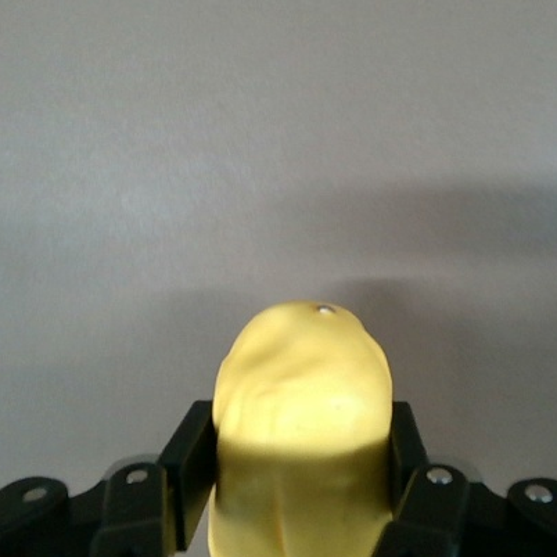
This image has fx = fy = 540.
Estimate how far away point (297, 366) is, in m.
0.142
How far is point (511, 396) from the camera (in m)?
0.228
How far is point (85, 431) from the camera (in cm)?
23.5
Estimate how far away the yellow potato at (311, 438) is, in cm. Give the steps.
True span ≈ 4.6 cm
Edges: (216, 438), (390, 438)
Span in the image = 390 - 216 = 174 px
Depth = focal length · true span / span in the image = 540 · 4.6 / 174 = 14.3 cm
